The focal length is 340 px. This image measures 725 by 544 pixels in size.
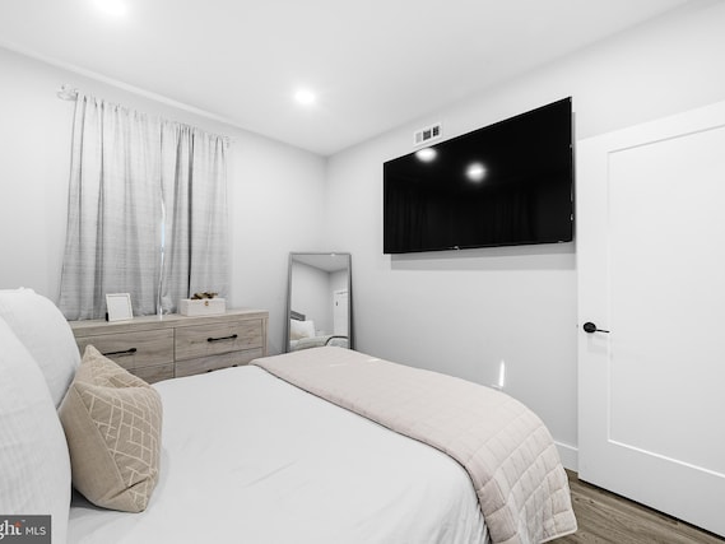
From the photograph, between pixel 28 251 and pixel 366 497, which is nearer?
pixel 366 497

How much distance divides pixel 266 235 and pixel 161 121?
1313 mm

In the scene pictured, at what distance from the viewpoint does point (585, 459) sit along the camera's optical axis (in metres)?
1.98

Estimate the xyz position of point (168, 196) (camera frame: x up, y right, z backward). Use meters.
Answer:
(0.64, -1.66, -2.93)

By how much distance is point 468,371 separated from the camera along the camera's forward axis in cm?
267

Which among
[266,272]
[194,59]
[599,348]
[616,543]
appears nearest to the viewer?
[616,543]

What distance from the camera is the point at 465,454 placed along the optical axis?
1077 mm

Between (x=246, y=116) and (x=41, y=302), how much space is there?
95.1 inches

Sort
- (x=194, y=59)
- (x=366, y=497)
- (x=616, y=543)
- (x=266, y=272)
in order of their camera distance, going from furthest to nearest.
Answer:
(x=266, y=272)
(x=194, y=59)
(x=616, y=543)
(x=366, y=497)

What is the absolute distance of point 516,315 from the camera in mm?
2386

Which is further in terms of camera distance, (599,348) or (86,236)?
(86,236)

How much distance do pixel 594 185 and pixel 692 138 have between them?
0.46 meters

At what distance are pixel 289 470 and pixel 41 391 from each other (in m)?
0.64

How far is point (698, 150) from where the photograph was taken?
1.64 meters

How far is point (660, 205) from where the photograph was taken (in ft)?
5.76

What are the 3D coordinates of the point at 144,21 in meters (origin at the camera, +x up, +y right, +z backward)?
(1.43, -1.24, -1.95)

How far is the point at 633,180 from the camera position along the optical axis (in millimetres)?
1838

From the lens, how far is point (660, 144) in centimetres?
175

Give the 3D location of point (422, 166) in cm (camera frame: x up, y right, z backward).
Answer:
(94, 54, -297)

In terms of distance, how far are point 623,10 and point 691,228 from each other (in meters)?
1.23

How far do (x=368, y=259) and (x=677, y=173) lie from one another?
8.04ft

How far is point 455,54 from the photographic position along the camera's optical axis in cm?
219

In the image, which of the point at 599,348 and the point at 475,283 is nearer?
the point at 599,348
